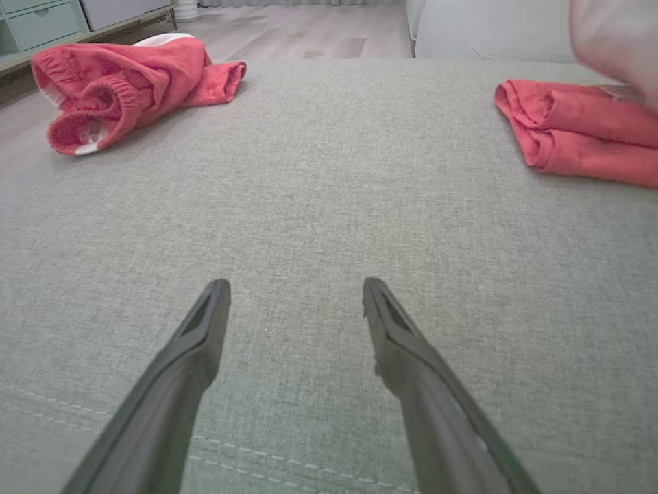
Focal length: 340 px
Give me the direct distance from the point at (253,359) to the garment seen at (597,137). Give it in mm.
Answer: Approximately 228 mm.
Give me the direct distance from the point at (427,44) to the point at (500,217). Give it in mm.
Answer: Approximately 1076 mm.
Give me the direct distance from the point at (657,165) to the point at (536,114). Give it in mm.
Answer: Approximately 70 mm.
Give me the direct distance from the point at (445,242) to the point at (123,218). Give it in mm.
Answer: Approximately 180 mm.
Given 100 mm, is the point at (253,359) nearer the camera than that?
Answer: No
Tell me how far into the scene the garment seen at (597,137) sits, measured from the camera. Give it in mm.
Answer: The garment seen at (597,137) sits about 207 mm away.
